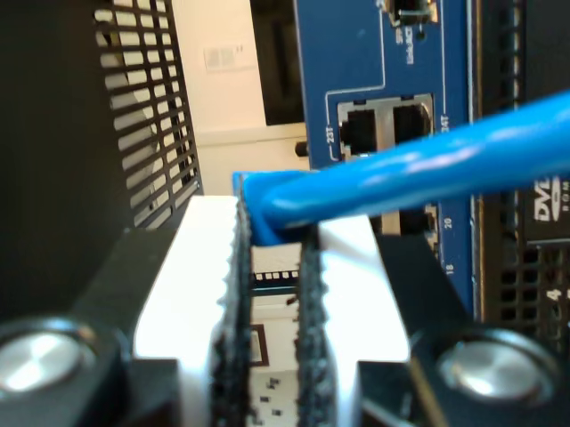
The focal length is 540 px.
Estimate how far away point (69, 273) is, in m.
0.315
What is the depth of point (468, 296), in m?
0.173
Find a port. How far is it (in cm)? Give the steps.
Pixel: (398, 15)
Edge pixels: (387, 13), (436, 13)
Size in the image = 436 − 387 = 49 px
Actual size ≈ 1.3 cm
Depth = focal length × actual size ÷ size in the image = 540 × 1.3 ÷ 49 = 14.3 cm
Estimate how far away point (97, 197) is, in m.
0.358
